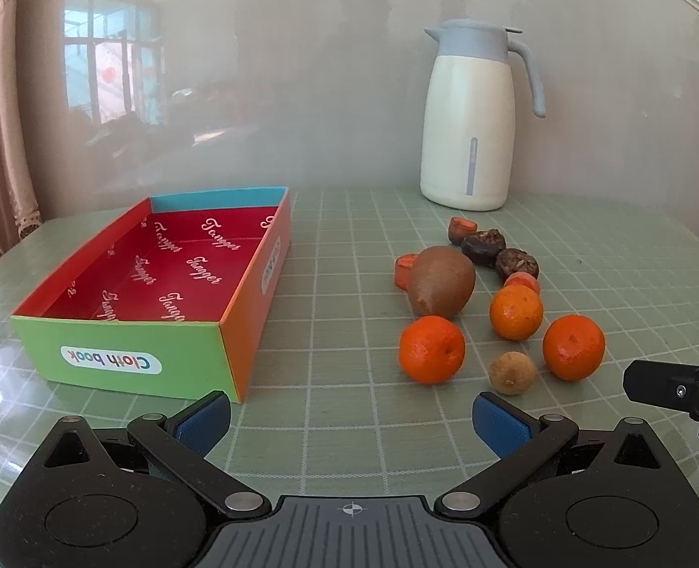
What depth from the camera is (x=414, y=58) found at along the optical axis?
48.0 cm

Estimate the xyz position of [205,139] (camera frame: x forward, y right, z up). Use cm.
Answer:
(53.3, -23.2, 23.5)

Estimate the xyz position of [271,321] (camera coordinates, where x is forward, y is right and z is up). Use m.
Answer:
(0.263, -0.056, -0.027)

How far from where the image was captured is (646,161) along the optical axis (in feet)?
1.75

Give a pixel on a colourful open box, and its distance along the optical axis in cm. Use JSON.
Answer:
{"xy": [155, 281], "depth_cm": 31.0}

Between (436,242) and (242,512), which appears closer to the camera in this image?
(242,512)

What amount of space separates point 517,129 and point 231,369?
0.57m

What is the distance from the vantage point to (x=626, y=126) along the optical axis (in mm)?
505

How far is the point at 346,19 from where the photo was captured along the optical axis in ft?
1.47

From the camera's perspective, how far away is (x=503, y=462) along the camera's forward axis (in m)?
0.07

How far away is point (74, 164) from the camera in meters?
0.52

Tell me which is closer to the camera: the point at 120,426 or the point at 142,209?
the point at 120,426

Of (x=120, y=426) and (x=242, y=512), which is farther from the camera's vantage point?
(x=120, y=426)

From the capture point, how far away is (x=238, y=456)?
0.16 m

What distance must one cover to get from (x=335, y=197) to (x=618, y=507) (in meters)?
0.50

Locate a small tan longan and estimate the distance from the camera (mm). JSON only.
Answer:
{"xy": [512, 372], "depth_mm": 188}

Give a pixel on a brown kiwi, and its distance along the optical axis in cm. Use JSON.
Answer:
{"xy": [441, 282], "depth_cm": 24.1}

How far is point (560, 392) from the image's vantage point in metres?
0.19

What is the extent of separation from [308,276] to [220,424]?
21.1 centimetres

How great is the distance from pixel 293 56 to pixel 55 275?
446 mm
